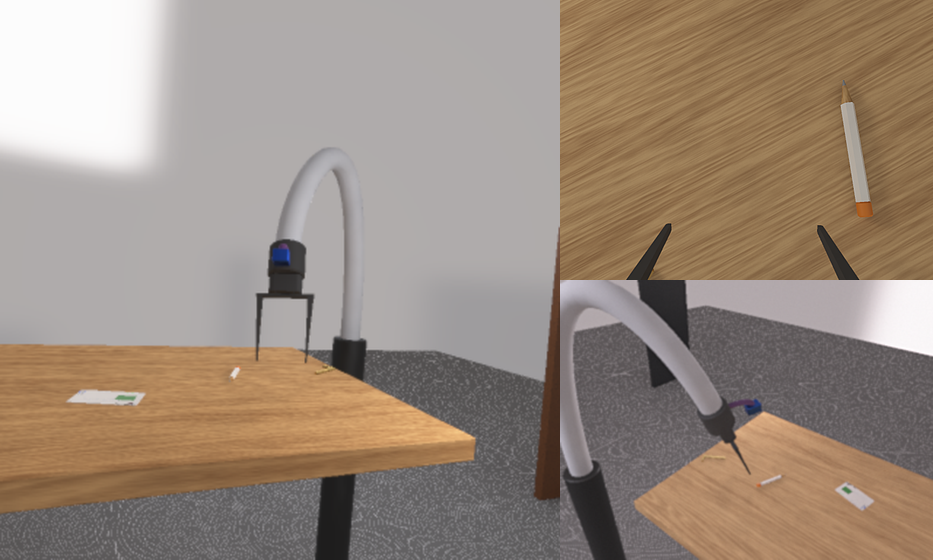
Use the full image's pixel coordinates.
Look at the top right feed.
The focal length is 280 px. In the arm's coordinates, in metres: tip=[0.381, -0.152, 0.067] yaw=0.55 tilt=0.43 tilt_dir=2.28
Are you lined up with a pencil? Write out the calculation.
Pencil: at (855, 155)
Spot straight below the gripper: (746, 224)
Error right in the image: about 0.072 m
Error up in the image: about 0.045 m
Image right, in the arm's axes = (cos(yaw), sin(yaw)) = (cos(0.55), sin(0.55)) = (0.853, 0.523)
Image up, in the arm's axes = (-sin(yaw), cos(yaw)) = (-0.523, 0.853)
Move = error right * image right + error up * image up = 0.072 * (0.853, 0.523) + 0.045 * (-0.523, 0.853) = (0.038, 0.076) m
Target = tip + move = (0.381, -0.152) + (0.038, 0.076) = (0.419, -0.076) m
Length of the move = sqrt(0.038^2 + 0.076^2) = 0.085 m
Lined up (within 0.02 m)? 0.085 >= 0.02, so no
